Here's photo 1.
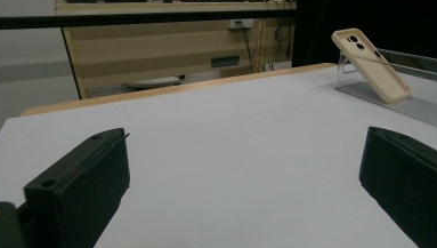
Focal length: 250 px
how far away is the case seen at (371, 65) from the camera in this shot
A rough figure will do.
45 cm

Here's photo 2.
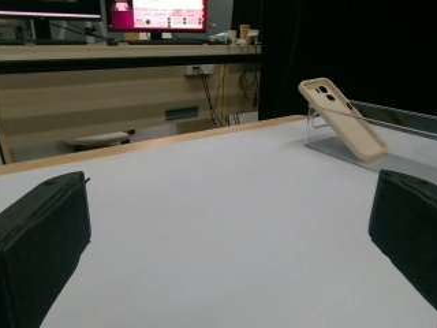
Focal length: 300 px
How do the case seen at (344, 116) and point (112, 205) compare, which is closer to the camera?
Point (112, 205)

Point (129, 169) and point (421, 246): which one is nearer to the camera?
Point (421, 246)

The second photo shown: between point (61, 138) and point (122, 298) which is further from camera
Point (61, 138)

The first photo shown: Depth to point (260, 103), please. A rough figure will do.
43 cm

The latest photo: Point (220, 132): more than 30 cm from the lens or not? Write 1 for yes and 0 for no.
1

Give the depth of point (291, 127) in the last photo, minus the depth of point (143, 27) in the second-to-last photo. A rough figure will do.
-70 cm

